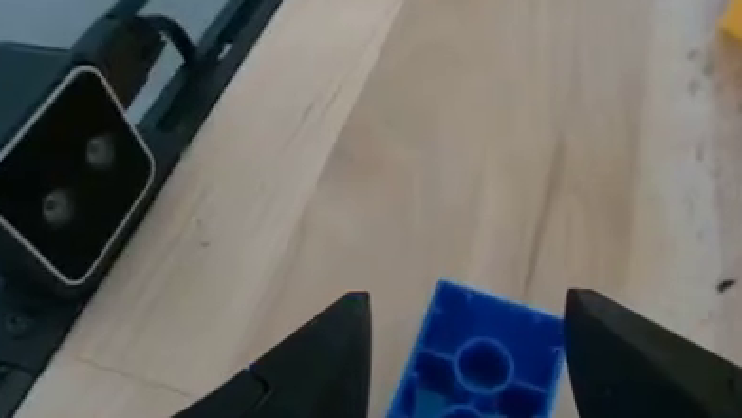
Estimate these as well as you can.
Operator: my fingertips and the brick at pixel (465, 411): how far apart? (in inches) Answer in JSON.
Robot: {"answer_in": 1.2}
